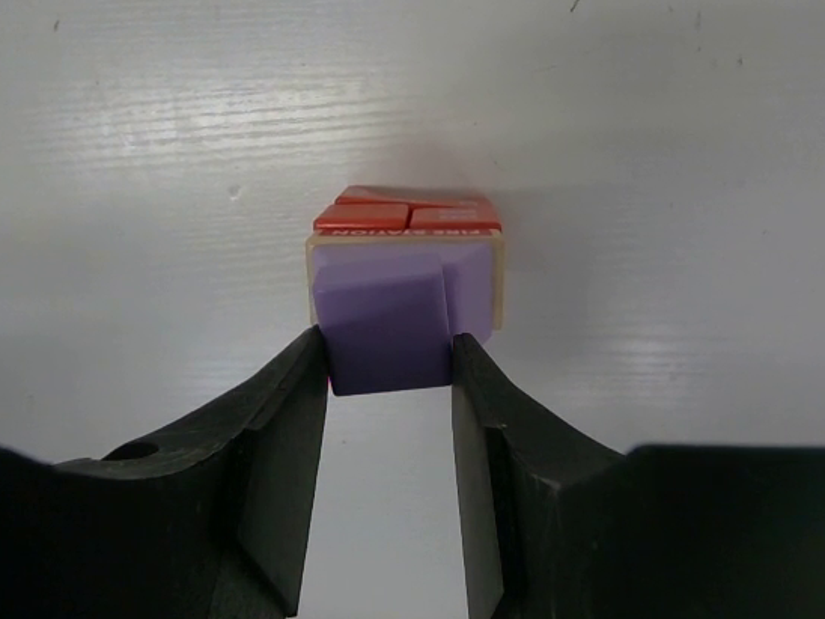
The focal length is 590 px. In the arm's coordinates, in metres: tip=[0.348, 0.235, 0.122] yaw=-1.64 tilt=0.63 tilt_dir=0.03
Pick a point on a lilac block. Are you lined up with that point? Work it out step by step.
Lilac block: at (380, 304)
Spot straight below the gripper: (389, 345)
Gap right in the picture ~ -0.002 m
Gap up in the picture ~ 0.013 m
Picture right, in the arm's axes = (cos(yaw), sin(yaw)) = (cos(-1.64), sin(-1.64)) = (-0.069, -0.998)
Picture up, in the arm's axes = (-sin(yaw), cos(yaw)) = (0.998, -0.069)
Move = gap right * picture right + gap up * picture up = -0.002 * (-0.069, -0.998) + 0.013 * (0.998, -0.069) = (0.013, 0.001) m
Target = tip + move = (0.348, 0.235) + (0.013, 0.001) = (0.361, 0.236) m
Distance to move = sqrt(0.013**2 + 0.001**2) = 0.013 m
Lined up (within 0.02 m)? 0.013 < 0.02, so yes
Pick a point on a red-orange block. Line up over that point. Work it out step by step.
Red-orange block: at (390, 217)
Spot straight below the gripper: (389, 345)
Gap right in the picture ~ -0.006 m
Gap up in the picture ~ 0.025 m
Picture right, in the arm's axes = (cos(yaw), sin(yaw)) = (cos(-1.64), sin(-1.64)) = (-0.069, -0.998)
Picture up, in the arm's axes = (-sin(yaw), cos(yaw)) = (0.998, -0.069)
Move = gap right * picture right + gap up * picture up = -0.006 * (-0.069, -0.998) + 0.025 * (0.998, -0.069) = (0.025, 0.004) m
Target = tip + move = (0.348, 0.235) + (0.025, 0.004) = (0.373, 0.239) m
Distance to move = sqrt(0.025**2 + 0.004**2) = 0.025 m
Lined up already (within 0.02 m)? 0.025 >= 0.02, so no
